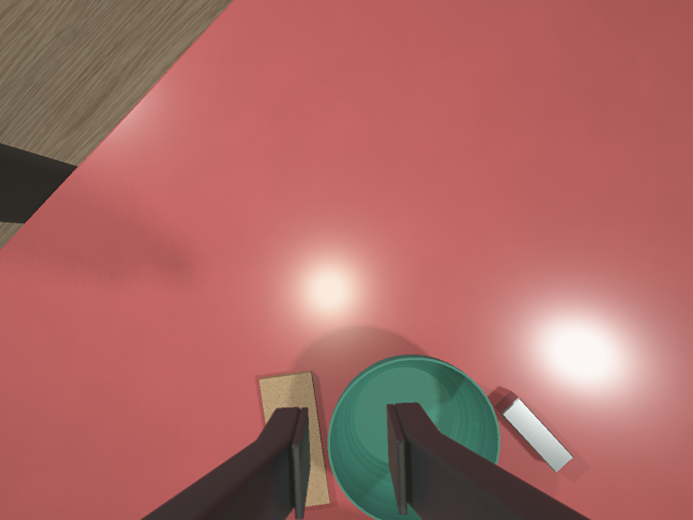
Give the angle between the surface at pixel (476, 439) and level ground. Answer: About 66 deg
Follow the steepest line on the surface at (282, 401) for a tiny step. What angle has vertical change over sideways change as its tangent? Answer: About 0 deg
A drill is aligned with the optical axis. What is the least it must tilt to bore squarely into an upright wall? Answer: About 88 deg
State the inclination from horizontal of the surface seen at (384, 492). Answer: About 66 deg
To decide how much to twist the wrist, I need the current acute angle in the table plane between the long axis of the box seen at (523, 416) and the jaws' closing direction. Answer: About 49 deg
